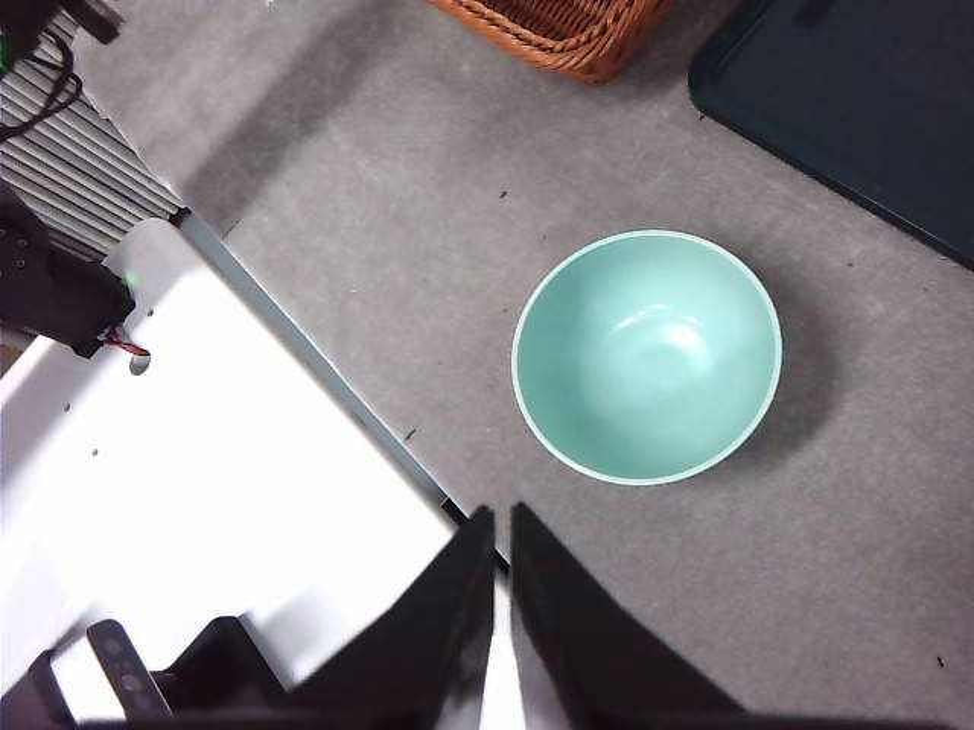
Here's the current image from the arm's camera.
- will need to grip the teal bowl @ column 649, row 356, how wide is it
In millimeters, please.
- 123 millimeters
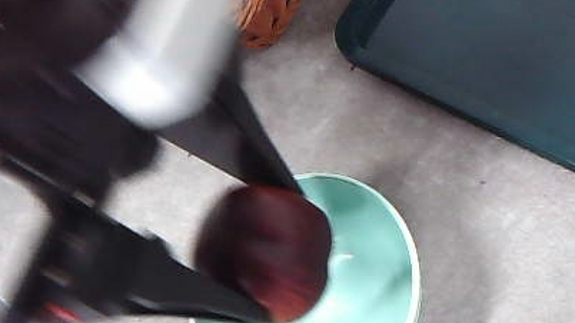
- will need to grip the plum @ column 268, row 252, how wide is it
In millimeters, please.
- 53 millimeters
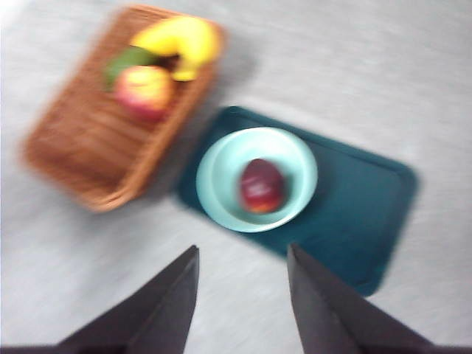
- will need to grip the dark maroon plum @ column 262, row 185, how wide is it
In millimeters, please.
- 48 millimeters
